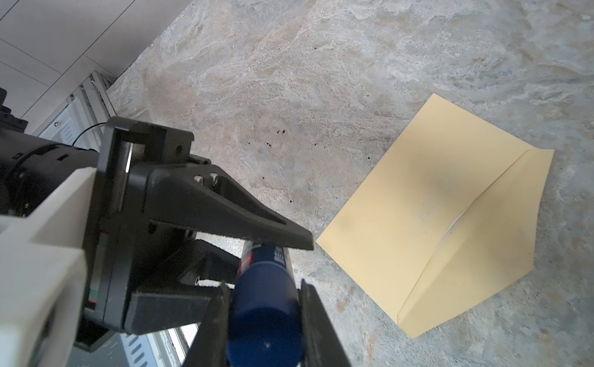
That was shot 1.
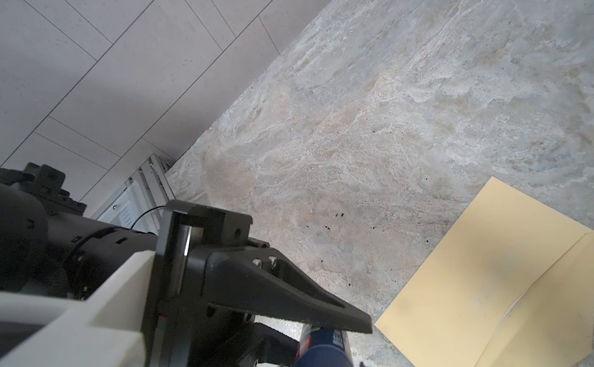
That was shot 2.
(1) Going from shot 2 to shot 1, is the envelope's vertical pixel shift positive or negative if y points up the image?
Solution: positive
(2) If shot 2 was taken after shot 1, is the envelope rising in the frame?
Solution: no
